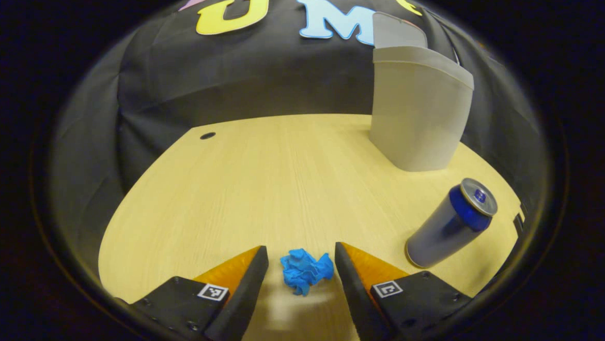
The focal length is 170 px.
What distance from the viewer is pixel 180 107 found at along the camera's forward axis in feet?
1.754

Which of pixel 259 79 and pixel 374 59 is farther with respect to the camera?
pixel 259 79

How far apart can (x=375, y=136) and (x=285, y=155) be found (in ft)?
0.829

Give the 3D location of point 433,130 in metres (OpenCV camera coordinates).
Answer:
(0.265, -0.095, 0.246)

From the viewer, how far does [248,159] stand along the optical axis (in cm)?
36.3

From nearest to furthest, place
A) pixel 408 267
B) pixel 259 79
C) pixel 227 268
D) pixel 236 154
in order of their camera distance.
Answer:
pixel 227 268 → pixel 408 267 → pixel 236 154 → pixel 259 79

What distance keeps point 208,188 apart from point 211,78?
1.754 feet

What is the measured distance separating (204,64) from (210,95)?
0.162 m

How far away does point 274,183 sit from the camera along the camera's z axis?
0.957ft

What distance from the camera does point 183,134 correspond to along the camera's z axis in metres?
0.627

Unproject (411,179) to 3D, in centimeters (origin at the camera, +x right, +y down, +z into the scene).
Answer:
(23.5, 1.9, 30.0)

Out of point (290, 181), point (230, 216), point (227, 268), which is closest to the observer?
point (227, 268)

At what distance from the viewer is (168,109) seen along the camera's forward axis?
20.52 inches

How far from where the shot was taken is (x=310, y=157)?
371 millimetres

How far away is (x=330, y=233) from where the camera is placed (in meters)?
0.205

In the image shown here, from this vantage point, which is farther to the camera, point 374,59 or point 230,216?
point 374,59

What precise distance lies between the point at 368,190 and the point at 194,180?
0.349m

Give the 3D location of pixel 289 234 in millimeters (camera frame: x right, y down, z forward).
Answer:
(-17, 96, 204)

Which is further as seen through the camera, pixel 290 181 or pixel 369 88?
pixel 369 88

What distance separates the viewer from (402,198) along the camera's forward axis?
255 millimetres

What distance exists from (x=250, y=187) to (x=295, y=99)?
0.490 metres

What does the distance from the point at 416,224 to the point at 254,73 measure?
70.1cm

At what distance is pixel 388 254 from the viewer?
0.168 m
